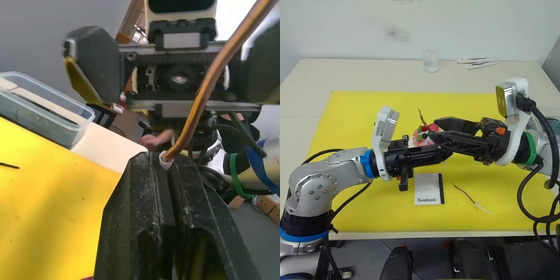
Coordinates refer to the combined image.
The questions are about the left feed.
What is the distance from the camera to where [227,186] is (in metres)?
0.31

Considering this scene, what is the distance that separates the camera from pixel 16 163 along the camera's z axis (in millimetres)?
312

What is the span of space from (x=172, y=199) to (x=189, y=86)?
75mm

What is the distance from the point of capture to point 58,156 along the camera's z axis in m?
0.37

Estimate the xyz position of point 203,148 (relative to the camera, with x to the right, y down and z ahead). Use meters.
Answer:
(0.067, 0.010, 0.241)

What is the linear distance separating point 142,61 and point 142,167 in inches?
2.86

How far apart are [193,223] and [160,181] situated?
16 millimetres

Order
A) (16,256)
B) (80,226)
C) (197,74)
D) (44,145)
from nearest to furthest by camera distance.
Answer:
(197,74) → (16,256) → (80,226) → (44,145)

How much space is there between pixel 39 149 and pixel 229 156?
28.8 cm

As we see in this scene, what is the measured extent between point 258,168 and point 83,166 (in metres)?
0.26

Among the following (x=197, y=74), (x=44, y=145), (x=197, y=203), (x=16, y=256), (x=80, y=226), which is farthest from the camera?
(x=44, y=145)

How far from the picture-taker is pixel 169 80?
0.13m

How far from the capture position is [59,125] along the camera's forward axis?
0.42m

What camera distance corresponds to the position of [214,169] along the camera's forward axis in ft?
1.00

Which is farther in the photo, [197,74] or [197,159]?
[197,159]

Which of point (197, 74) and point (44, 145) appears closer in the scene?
point (197, 74)

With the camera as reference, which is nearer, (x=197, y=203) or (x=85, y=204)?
(x=197, y=203)

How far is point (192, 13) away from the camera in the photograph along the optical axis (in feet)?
0.42

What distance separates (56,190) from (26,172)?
0.05 m

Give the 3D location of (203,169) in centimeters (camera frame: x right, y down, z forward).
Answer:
(8.3, 3.9, 29.9)

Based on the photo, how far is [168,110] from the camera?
0.417ft

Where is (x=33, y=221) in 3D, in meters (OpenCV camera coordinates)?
(-0.117, 0.089, 0.248)

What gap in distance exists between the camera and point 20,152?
0.34m
